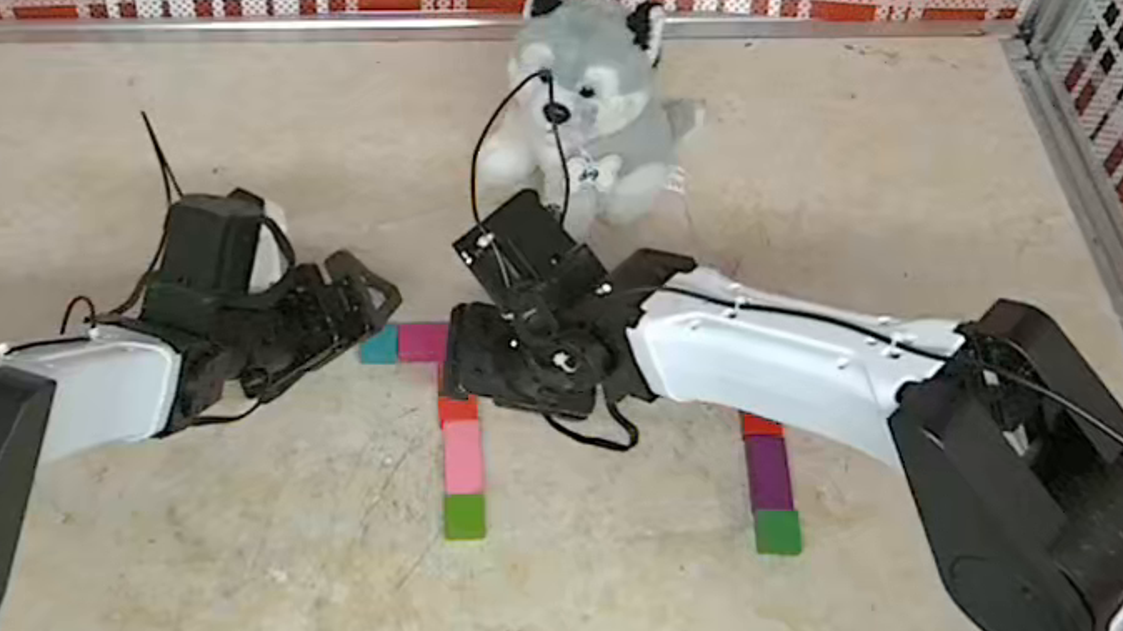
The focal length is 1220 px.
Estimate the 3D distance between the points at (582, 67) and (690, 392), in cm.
34.1
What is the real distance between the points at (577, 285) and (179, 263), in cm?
25.4
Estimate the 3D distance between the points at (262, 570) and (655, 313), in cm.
39.7
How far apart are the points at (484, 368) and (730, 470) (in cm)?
23.3
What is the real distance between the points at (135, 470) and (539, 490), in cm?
31.0
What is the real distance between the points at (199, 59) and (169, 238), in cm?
46.7
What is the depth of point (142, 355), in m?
0.68
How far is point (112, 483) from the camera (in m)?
0.94
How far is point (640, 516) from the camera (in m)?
0.92
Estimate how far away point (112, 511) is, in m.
0.92
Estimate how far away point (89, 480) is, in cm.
93.5
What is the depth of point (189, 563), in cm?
89.6
